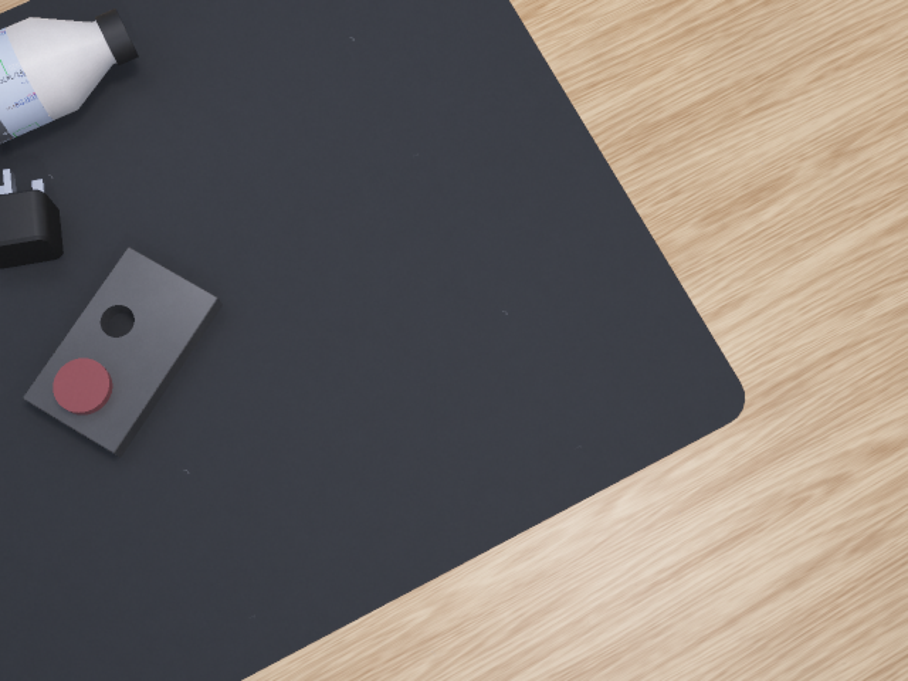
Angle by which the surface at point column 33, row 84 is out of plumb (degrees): 45 deg
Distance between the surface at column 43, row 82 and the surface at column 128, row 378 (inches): 7in
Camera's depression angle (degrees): 74 deg
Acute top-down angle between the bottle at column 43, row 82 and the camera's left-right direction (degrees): 27 deg
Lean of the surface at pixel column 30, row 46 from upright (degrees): 86 deg
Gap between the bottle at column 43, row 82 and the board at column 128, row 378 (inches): 4in
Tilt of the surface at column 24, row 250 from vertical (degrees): 0 deg
